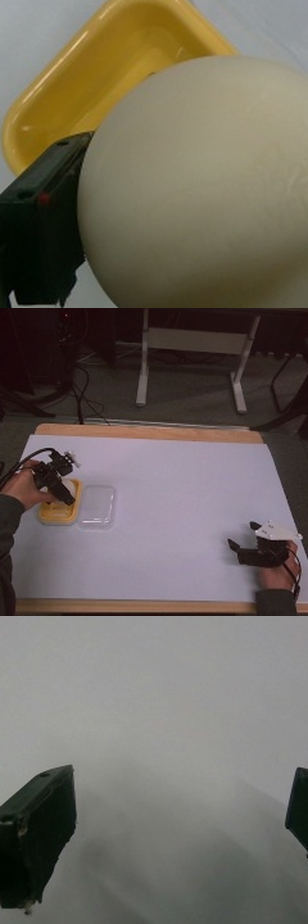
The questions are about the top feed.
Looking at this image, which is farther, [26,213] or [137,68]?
[137,68]

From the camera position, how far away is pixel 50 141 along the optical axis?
15.8cm

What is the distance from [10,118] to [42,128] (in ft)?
0.053

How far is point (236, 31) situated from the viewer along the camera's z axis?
0.512 feet

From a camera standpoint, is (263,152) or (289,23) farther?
(289,23)

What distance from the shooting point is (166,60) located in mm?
153

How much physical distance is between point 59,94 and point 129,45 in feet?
0.117

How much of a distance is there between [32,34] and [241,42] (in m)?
0.100

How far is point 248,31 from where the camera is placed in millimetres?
155

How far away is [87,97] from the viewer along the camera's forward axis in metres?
0.156

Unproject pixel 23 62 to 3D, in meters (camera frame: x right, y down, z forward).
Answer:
(-0.063, -0.045, 0.176)

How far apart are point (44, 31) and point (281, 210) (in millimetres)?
149

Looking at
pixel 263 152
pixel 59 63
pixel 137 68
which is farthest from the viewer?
pixel 137 68

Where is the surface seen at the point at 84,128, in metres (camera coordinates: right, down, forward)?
(-0.031, -0.012, 0.163)

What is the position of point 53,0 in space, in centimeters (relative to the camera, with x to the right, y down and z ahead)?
(-4.7, -7.3, 16.9)

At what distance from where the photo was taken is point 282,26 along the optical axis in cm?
15.2

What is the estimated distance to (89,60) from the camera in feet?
0.457

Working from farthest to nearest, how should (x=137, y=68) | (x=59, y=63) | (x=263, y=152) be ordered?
(x=137, y=68) > (x=59, y=63) > (x=263, y=152)

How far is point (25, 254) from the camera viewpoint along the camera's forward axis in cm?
7.0

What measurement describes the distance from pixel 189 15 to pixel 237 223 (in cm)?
8.6

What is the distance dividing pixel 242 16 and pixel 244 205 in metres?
0.117

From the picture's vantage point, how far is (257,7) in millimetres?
153
